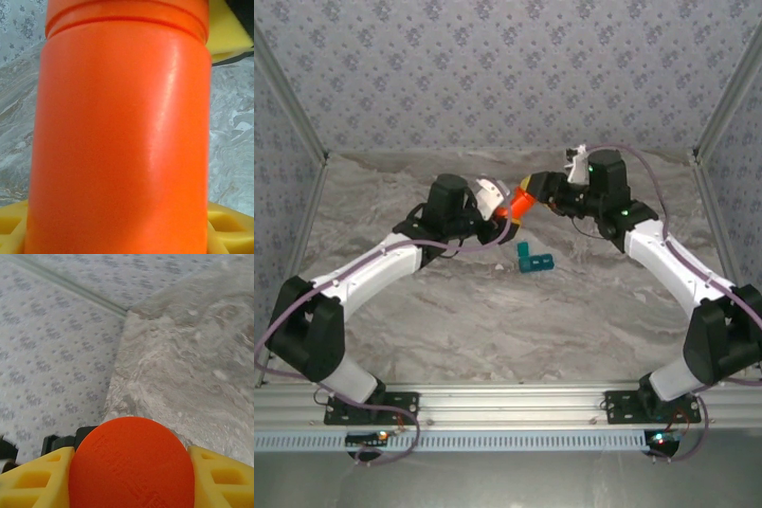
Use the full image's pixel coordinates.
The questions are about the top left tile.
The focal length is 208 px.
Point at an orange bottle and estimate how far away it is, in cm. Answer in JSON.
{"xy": [120, 132], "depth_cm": 4.8}
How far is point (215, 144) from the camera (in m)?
0.361
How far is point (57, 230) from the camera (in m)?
0.050
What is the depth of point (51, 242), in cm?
5.1
